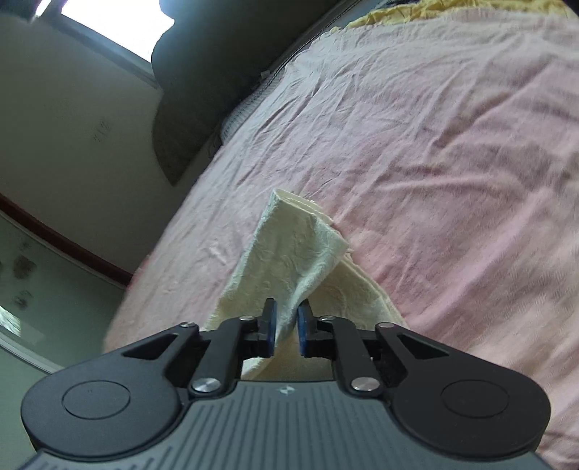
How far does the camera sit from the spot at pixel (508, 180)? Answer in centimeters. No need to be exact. Its depth is about 11 cm.
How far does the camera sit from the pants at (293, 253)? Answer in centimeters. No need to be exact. Its depth is about 15 cm.
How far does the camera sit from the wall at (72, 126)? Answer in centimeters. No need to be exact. Its depth is about 99 cm.
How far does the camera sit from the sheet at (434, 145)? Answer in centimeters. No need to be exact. Its depth is about 16 cm.
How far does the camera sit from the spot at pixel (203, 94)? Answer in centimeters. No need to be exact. Its depth is about 111 cm.
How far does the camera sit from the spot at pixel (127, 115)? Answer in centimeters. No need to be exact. Its depth is about 108 cm.
